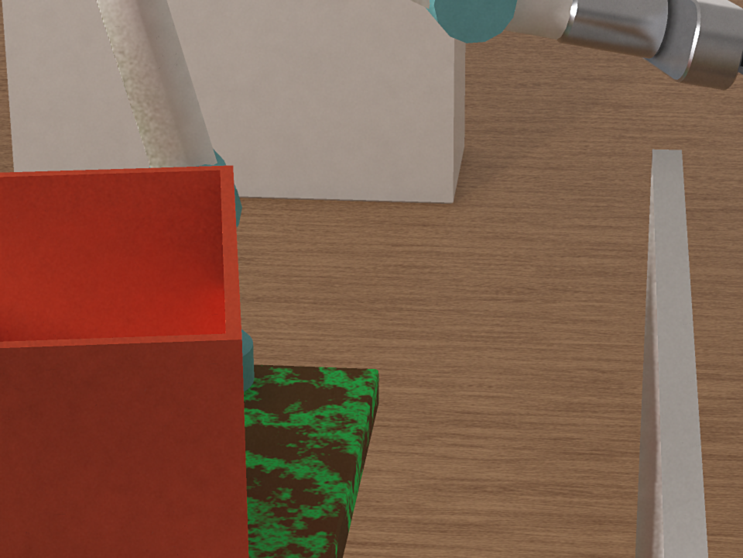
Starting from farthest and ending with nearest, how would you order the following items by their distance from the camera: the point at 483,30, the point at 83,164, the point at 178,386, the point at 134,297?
the point at 83,164
the point at 483,30
the point at 134,297
the point at 178,386

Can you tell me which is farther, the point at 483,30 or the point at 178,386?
the point at 483,30

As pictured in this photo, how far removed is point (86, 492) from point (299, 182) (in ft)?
10.191

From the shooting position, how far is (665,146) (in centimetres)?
454.3

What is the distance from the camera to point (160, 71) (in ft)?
4.932

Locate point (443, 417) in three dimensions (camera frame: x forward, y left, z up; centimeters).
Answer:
(341.8, -10.8, -20.6)

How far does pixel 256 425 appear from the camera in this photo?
5.104 feet

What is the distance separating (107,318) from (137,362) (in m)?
0.267

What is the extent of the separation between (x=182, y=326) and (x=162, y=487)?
0.253 metres

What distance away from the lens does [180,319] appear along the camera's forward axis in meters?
1.412

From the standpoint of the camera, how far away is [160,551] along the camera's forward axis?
1.187 m

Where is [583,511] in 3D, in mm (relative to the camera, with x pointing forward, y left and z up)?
(3143, -290, -317)

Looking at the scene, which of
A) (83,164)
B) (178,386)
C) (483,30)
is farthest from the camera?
(83,164)

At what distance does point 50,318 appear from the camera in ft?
4.613

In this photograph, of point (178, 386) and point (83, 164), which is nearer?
point (178, 386)

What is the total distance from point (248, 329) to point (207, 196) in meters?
2.346

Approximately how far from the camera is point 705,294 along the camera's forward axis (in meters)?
3.844

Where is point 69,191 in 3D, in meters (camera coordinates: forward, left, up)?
(1.376, 0.181, 0.052)

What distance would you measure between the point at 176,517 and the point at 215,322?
9.96 inches

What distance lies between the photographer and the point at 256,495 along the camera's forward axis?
146.2 centimetres

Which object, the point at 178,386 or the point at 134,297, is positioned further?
the point at 134,297

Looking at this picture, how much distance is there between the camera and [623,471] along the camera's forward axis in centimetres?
325.1

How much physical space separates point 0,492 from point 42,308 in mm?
252
